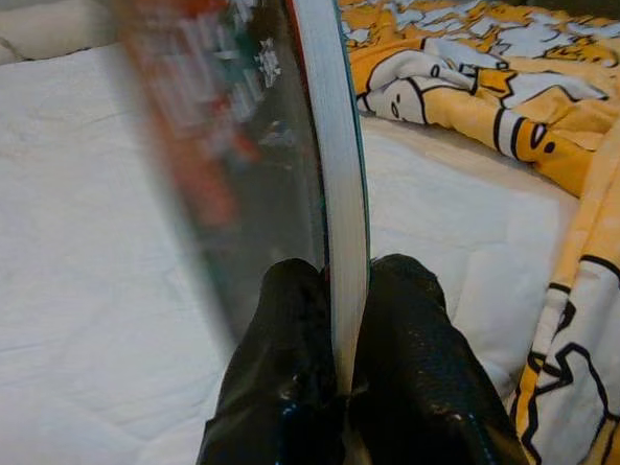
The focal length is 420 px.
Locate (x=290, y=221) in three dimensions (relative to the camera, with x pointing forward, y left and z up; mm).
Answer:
(110, 5, 3)

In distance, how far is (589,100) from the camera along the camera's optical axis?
0.49 m

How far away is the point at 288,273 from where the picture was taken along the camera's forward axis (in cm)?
7.4

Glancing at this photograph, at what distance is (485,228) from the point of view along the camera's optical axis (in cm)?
39.3

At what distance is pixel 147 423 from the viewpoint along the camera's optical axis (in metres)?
0.27

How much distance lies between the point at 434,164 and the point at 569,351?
0.24m

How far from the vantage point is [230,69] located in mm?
105

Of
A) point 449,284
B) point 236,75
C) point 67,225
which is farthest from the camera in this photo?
point 67,225

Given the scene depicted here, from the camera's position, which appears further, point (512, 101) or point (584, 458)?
point (512, 101)

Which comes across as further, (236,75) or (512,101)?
(512,101)

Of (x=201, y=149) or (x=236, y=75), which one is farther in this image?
(x=201, y=149)

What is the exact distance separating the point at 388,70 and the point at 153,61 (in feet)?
1.57

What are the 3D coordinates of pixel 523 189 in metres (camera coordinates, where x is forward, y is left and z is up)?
(0.433, -0.219, 0.044)

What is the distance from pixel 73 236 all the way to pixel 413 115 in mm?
412

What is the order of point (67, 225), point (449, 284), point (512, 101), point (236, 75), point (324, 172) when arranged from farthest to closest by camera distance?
point (512, 101) > point (67, 225) > point (449, 284) > point (236, 75) > point (324, 172)

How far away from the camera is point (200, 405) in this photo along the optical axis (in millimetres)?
279

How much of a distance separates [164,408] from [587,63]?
0.73 metres

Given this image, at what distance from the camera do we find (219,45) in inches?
4.12

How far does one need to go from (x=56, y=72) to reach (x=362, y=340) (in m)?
1.05

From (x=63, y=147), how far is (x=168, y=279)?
362 mm

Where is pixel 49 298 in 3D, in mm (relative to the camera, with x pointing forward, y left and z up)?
(351, 218, -55)

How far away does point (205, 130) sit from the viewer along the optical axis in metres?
0.13

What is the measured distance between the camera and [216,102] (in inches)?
4.57
